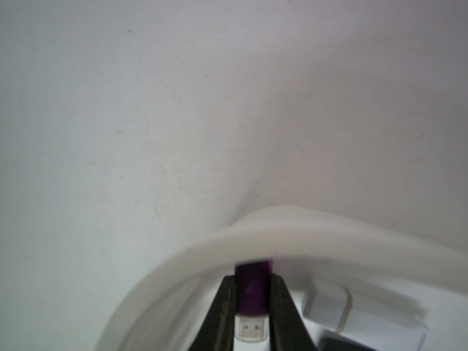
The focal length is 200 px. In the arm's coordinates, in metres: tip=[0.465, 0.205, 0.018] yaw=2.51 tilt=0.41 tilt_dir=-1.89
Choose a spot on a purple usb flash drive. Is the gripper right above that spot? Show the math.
Purple usb flash drive: at (253, 291)
Where the gripper would land: (247, 287)
Error right in the picture ≈ 0.003 m
Error up in the picture ≈ 0.005 m, ignoring height (the point only appears below the landing spot because of the viewpoint)
Picture right, in the arm's axes = (cos(yaw), sin(yaw)) = (cos(2.51), sin(2.51)) = (-0.807, 0.590)
Picture up, in the arm's axes = (-sin(yaw), cos(yaw)) = (-0.590, -0.807)
Move = error right * picture right + error up * picture up = 0.003 * (-0.807, 0.590) + 0.005 * (-0.590, -0.807) = (-0.005, -0.002) m
Goal = tip + move = (0.465, 0.205) + (-0.005, -0.002) = (0.460, 0.203) m
Length of the move = sqrt((-0.005)^2 + (-0.002)^2) = 0.005 m
Lined up (within 0.02 m)? 0.005 < 0.02, so yes
